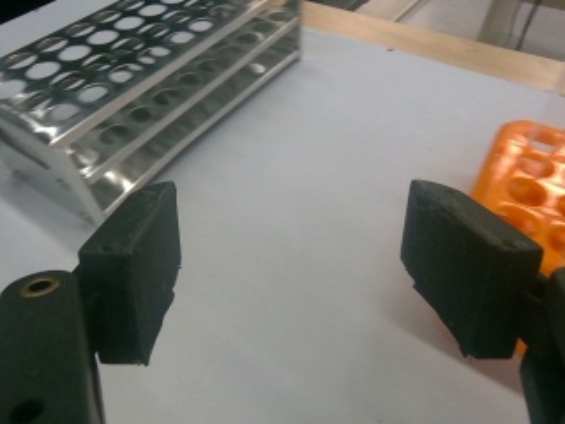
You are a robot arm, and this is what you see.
- Where along the depth axis is the spot at pixel (x=313, y=276), counting from the camera? (Unit: centimeters) Roughly is fine. Write numbers in words.
- twenty-two centimetres
- Which object has the greater depth, the spot at pixel (x=256, y=188) or the spot at pixel (x=482, y=200)?
- the spot at pixel (x=256, y=188)
- From the camera, how far is the spot at pixel (x=415, y=269)? (Unit: centimeters) Roughly is fine. Write numbers in words.
- ten centimetres
